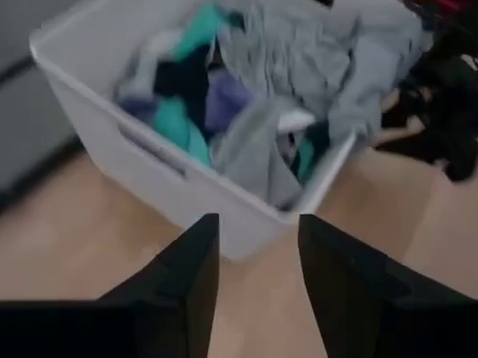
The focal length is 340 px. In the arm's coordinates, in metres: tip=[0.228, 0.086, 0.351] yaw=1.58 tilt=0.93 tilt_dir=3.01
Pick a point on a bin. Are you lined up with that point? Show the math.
Bin: pixel (85, 44)
Where the gripper would land if it went straight down: (184, 346)
Gap right in the image ≈ -0.140 m
Gap up in the image ≈ 0.267 m
Image right, in the arm's axes = (cos(yaw), sin(yaw)) = (cos(1.58), sin(1.58)) = (-0.009, 1.000)
Image up, in the arm's axes = (-sin(yaw), cos(yaw)) = (-1.000, -0.009)
Move = gap right * image right + gap up * image up = -0.140 * (-0.009, 1.000) + 0.267 * (-1.000, -0.009) = (-0.266, -0.142) m
New position = tip + move = (0.228, 0.086) + (-0.266, -0.142) = (-0.038, -0.056) m
Length of the move = sqrt((-0.266)^2 + (-0.142)^2) = 0.302 m
Lined up (within 0.02 m)? 0.302 >= 0.02, so no
